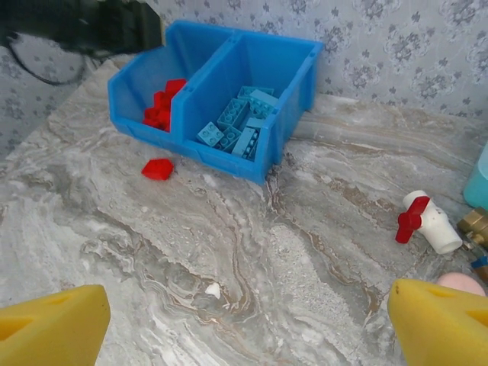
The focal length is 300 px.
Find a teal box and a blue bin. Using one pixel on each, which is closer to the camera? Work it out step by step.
Teal box: at (475, 192), depth ~ 38.4 cm
Blue bin: at (219, 59), depth ~ 49.3 cm
Depths: 38.4 < 49.3
Closer to the camera: teal box
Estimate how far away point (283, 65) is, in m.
0.53
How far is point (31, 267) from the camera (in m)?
0.45
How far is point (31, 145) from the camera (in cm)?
61.0
